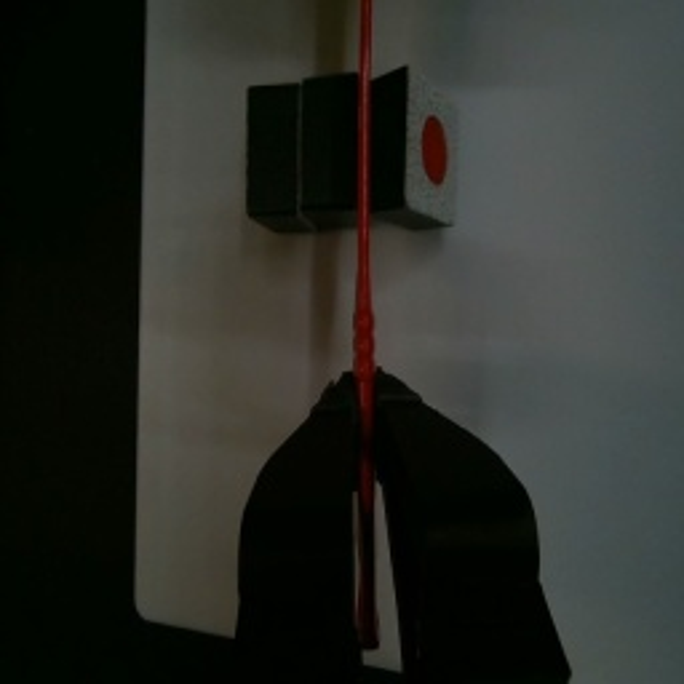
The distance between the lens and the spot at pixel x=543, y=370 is 18 centimeters.
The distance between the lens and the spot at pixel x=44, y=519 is 22 centimeters.
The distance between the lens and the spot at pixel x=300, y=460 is 9 centimeters.
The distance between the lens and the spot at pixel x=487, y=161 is 18 centimeters.
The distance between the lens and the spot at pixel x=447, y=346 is 19 centimeters.
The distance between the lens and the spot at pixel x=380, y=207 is 15 centimeters.
